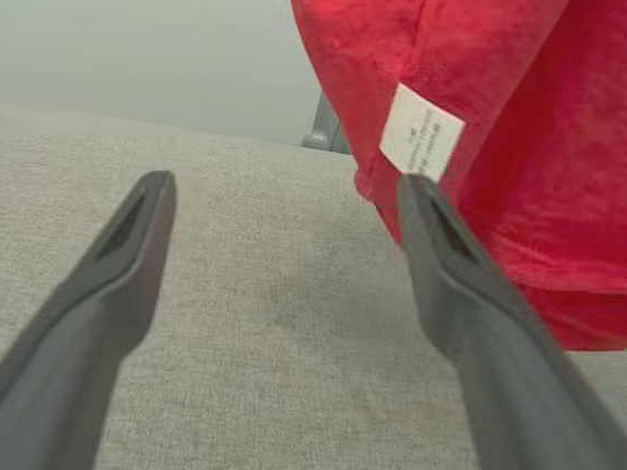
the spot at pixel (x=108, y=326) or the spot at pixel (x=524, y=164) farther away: the spot at pixel (x=524, y=164)
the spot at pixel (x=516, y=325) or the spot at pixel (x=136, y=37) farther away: the spot at pixel (x=136, y=37)
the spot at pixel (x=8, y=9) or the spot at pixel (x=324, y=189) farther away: the spot at pixel (x=8, y=9)
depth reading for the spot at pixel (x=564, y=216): 21 cm
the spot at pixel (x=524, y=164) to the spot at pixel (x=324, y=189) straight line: 20 cm
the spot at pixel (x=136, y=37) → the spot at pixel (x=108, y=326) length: 68 cm
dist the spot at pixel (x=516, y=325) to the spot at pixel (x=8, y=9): 74 cm
